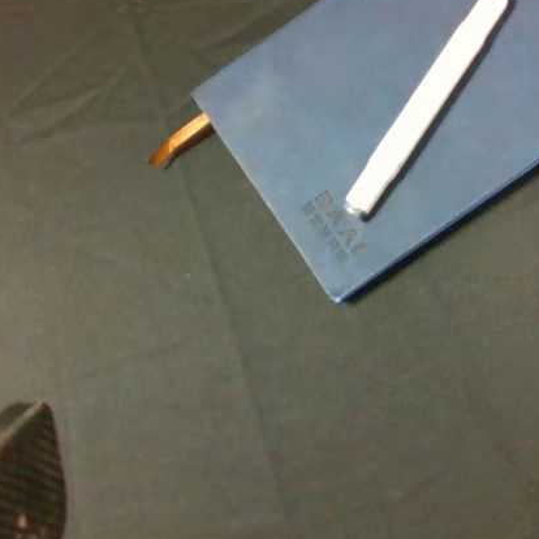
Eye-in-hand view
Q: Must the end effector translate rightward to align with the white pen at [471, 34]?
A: Yes
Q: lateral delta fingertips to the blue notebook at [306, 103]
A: Left 16 mm
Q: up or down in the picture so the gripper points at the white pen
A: Up
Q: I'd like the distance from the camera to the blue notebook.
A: 447 mm
